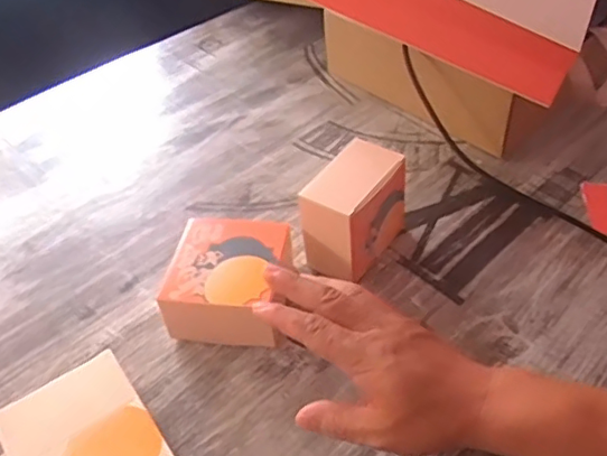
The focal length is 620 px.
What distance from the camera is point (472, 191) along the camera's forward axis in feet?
1.984

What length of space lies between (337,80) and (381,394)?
46.0 cm

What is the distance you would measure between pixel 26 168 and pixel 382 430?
0.484 meters

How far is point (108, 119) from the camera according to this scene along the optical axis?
731mm

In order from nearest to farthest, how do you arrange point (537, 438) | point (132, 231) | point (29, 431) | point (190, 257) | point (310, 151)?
point (537, 438), point (29, 431), point (190, 257), point (132, 231), point (310, 151)

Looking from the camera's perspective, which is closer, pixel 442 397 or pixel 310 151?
pixel 442 397

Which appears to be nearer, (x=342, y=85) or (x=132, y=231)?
(x=132, y=231)

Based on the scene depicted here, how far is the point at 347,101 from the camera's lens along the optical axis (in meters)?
0.724

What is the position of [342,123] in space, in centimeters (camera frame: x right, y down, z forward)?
(4.4, -11.7, 69.1)

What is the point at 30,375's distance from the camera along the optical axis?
19.81 inches

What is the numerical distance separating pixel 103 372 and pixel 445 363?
0.804ft

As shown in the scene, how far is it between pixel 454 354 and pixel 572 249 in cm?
20.0

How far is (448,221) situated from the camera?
0.577 metres

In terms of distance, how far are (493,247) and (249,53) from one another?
43.1cm

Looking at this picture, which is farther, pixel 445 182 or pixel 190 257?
pixel 445 182

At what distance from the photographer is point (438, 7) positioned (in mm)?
555

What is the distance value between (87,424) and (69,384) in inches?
1.39

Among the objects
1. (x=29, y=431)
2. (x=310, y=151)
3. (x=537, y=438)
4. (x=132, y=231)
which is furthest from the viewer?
(x=310, y=151)

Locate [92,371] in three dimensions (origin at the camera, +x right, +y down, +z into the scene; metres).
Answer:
(-0.151, 0.103, 0.469)

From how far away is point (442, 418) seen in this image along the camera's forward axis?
1.252 ft

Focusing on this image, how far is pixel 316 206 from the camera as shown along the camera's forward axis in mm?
485

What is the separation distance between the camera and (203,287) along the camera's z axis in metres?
0.480

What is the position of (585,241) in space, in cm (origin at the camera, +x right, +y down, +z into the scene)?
(25.5, 1.2, 54.6)
